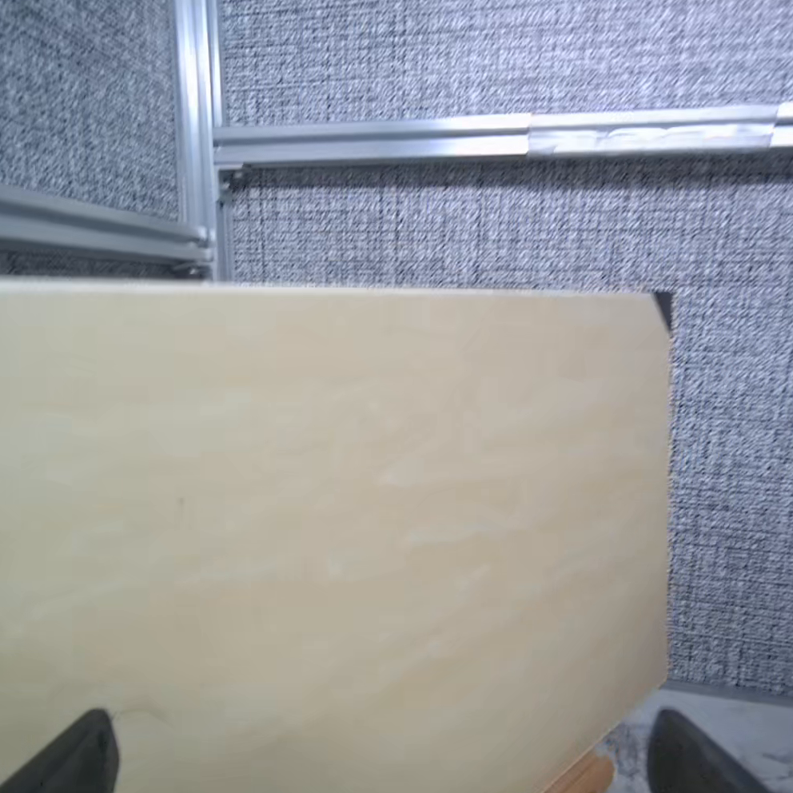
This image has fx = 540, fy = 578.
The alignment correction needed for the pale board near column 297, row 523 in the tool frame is 28 millimetres to the left and 39 millimetres down.
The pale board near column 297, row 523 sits 122 millimetres from the gripper's fingertips.
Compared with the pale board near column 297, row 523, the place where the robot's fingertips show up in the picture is lower.
